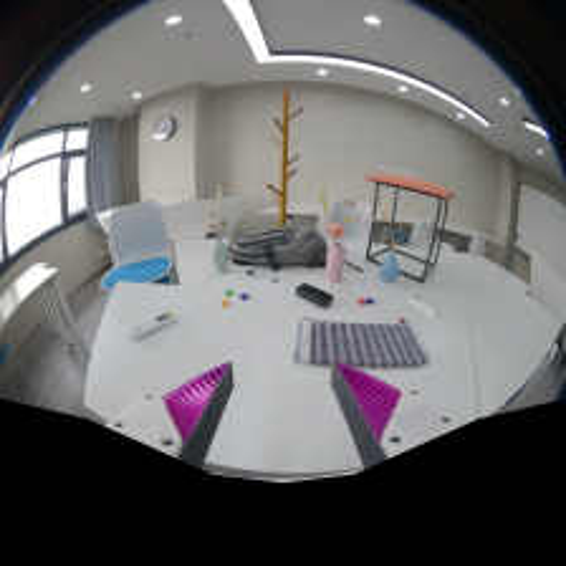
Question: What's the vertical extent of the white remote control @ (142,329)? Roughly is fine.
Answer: 3 centimeters.

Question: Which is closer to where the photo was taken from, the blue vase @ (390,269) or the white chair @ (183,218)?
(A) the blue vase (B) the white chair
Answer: (A)

